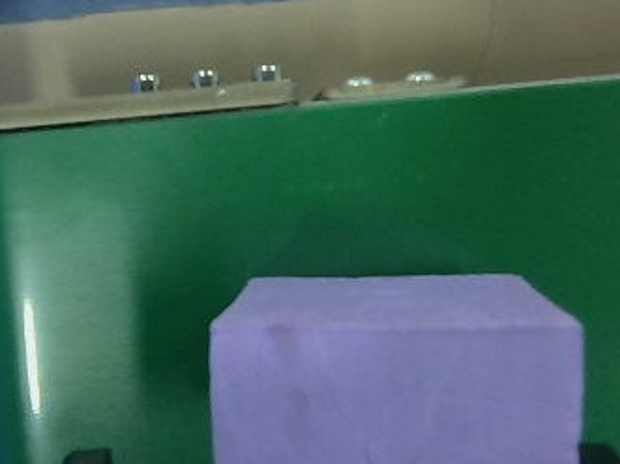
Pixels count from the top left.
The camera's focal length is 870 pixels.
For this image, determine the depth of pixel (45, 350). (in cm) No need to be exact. Maybe 20 cm.
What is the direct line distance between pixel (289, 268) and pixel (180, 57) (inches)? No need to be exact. Looks like 4 in.
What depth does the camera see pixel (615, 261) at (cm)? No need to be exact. Roughly 21 cm.
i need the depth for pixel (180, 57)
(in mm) The camera is 266 mm from pixel (180, 57).
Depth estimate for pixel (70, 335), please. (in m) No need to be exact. Close to 0.20 m.
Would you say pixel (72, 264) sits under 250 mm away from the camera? Yes
